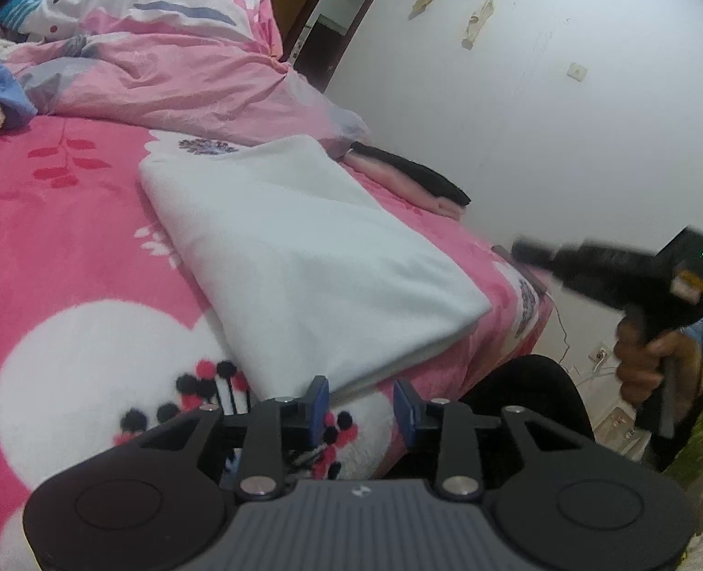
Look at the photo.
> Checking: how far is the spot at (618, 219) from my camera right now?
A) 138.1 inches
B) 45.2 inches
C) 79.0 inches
B) 45.2 inches
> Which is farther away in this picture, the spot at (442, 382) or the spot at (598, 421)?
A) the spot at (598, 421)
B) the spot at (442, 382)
A) the spot at (598, 421)
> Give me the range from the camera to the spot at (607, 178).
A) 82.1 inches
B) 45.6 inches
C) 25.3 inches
B) 45.6 inches
